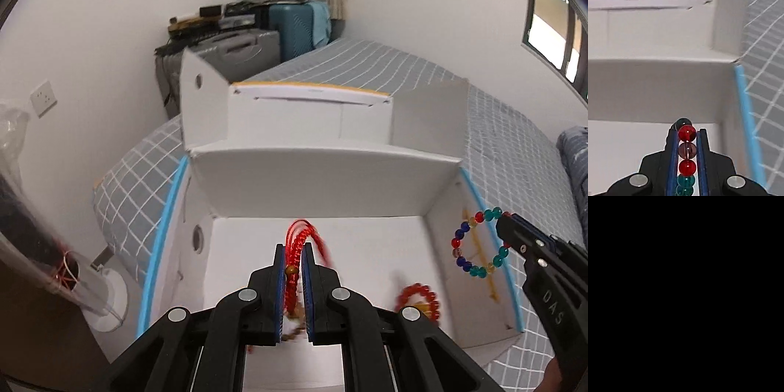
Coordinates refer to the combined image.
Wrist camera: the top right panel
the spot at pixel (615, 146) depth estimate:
12.0 inches
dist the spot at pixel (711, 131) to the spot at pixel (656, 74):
4.8 inches
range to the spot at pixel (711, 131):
12.7 inches
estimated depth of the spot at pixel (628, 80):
10.4 inches
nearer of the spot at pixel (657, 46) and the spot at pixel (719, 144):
The spot at pixel (719, 144)
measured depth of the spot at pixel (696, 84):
10.6 inches
